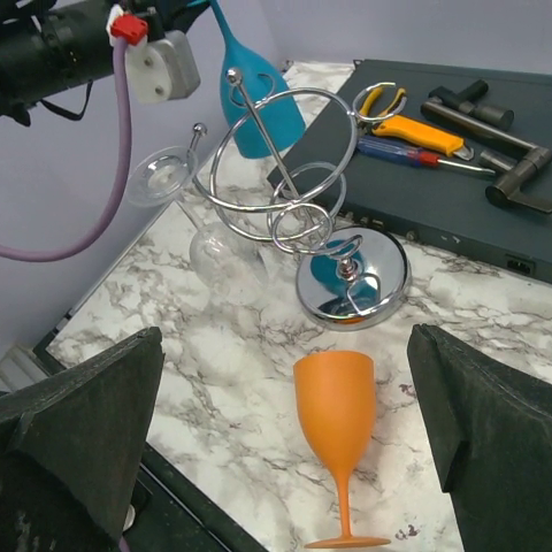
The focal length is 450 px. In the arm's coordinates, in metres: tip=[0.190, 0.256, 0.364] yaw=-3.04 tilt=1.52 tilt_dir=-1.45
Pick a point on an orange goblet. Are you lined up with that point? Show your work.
Orange goblet: at (334, 380)
Where the gripper would land, going straight down: (422, 514)
Offset right in the image ≈ -0.057 m
Offset up in the image ≈ 0.108 m
Image right, in the arm's axes = (cos(yaw), sin(yaw)) = (cos(-3.04), sin(-3.04)) = (-0.995, -0.101)
Image up, in the arm's axes = (-sin(yaw), cos(yaw)) = (0.101, -0.995)
Move = offset right × image right + offset up × image up = -0.057 × (-0.995, -0.101) + 0.108 × (0.101, -0.995) = (0.068, -0.102) m
Target = tip + move = (0.190, 0.256) + (0.068, -0.102) = (0.258, 0.154) m
Length of the move = √(0.068² + (-0.102)²) = 0.123 m
Lined up (within 0.02 m)? 0.123 ≥ 0.02, so no
